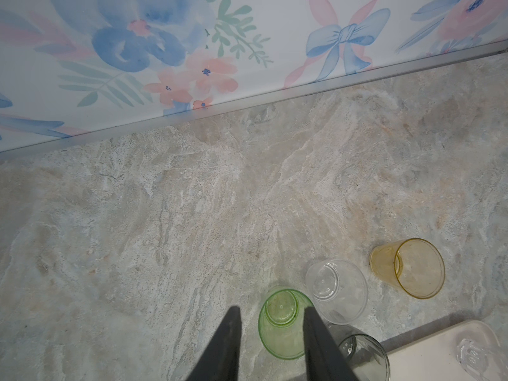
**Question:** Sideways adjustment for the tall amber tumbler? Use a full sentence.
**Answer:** I need to move sideways to line up with the tall amber tumbler, and the move is 22.1 centimetres right.

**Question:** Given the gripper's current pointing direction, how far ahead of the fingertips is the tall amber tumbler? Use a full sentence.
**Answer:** Only counting the approach direction, the tall amber tumbler is forward of the fingertip plane by 20.6 centimetres.

